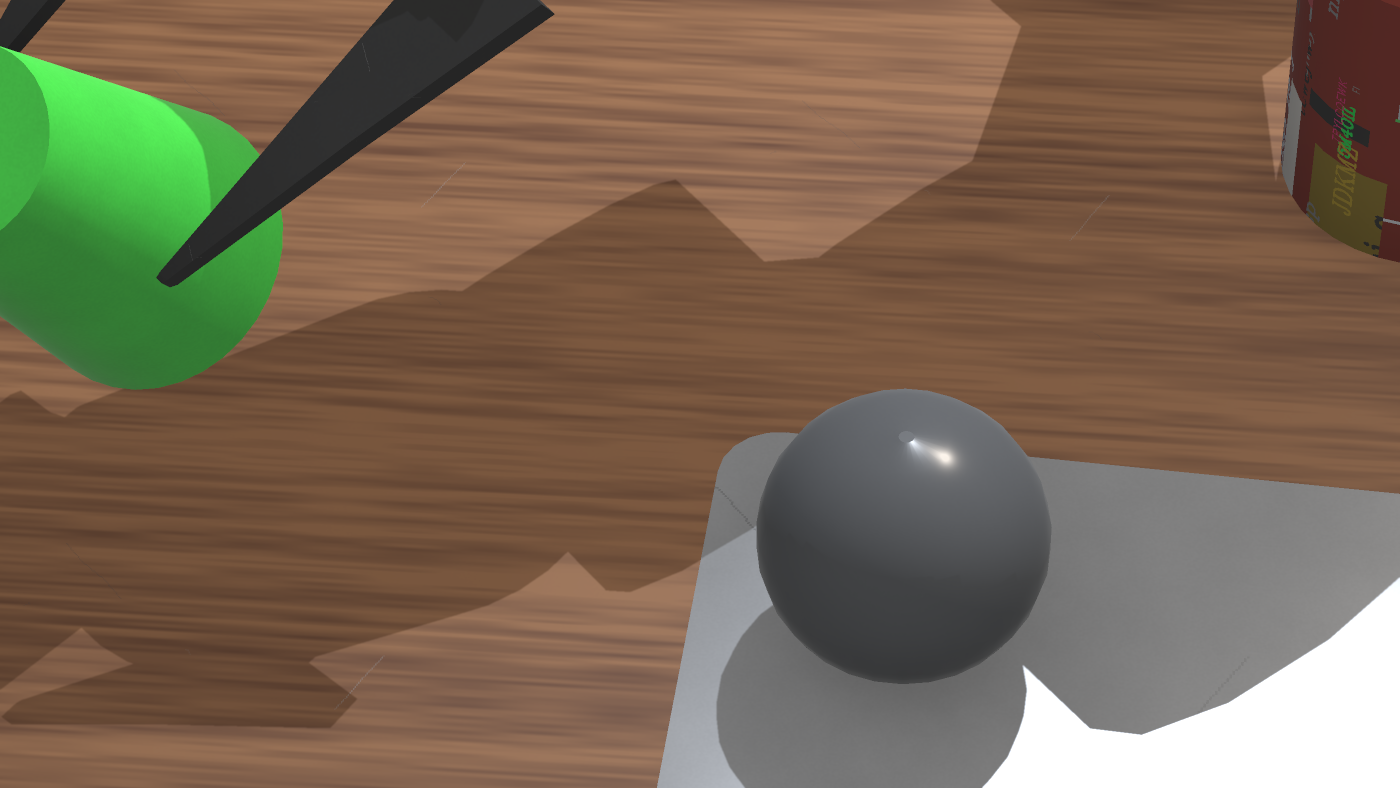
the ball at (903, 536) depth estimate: 1081 millimetres
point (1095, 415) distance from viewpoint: 1185 millimetres
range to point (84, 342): 1115 millimetres
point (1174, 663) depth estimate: 1132 millimetres
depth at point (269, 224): 1136 millimetres
